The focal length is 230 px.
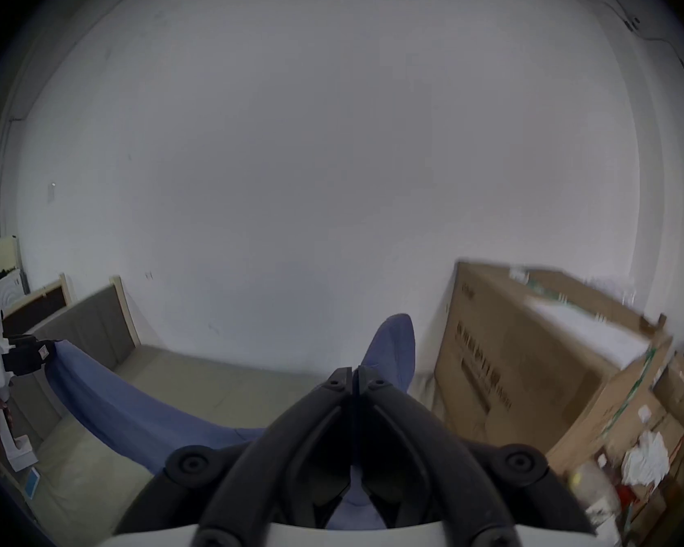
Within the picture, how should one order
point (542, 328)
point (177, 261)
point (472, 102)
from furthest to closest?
point (177, 261), point (472, 102), point (542, 328)

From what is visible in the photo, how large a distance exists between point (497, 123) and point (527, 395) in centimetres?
82.7

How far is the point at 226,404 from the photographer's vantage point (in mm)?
672

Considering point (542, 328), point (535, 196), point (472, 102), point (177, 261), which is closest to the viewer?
point (542, 328)

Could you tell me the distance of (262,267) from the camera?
776mm

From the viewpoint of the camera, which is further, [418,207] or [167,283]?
[167,283]

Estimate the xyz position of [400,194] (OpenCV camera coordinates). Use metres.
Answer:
(0.179, -0.247, 0.680)

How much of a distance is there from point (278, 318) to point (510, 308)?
2.443 feet

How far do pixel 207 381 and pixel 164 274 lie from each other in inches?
18.99

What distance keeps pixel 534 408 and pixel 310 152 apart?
0.872 meters

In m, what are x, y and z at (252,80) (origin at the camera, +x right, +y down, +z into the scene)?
(-0.318, -0.663, 0.579)

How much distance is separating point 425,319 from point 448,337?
0.355ft

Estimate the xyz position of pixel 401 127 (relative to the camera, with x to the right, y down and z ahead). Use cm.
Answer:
(18.1, -45.5, 61.4)

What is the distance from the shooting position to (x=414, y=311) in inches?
31.58

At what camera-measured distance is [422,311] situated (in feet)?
2.627

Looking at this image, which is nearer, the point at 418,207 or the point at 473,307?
the point at 473,307

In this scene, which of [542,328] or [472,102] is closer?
[542,328]

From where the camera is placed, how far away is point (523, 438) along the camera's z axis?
288 millimetres

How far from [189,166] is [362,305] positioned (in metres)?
0.819

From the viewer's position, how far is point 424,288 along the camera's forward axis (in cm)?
77.3

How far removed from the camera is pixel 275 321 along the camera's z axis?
0.838 metres

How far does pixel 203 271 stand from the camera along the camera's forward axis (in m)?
0.793

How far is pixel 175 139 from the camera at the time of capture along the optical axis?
64.1cm
